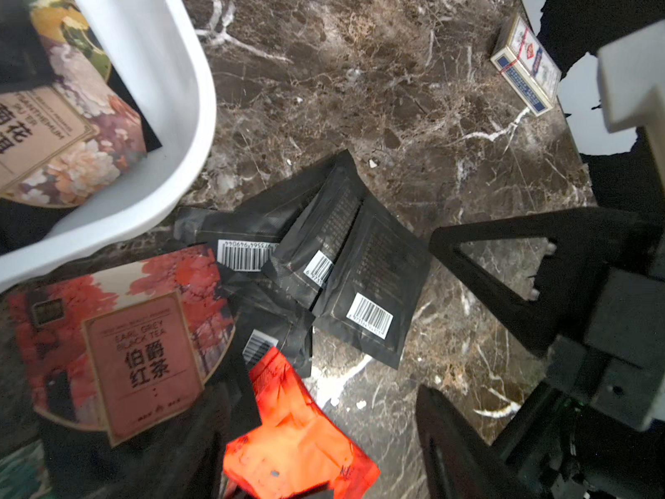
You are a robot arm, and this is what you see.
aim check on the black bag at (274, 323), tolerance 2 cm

No.

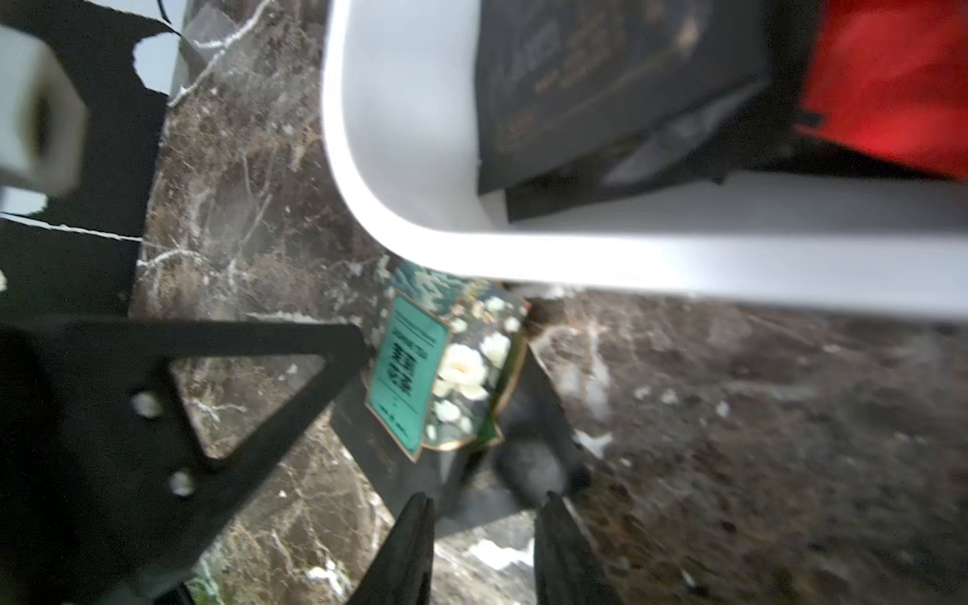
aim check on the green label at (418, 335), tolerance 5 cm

Yes.

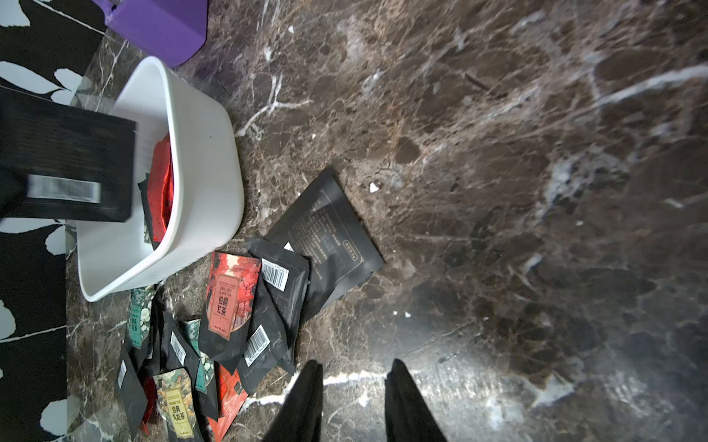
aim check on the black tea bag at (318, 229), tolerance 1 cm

No.

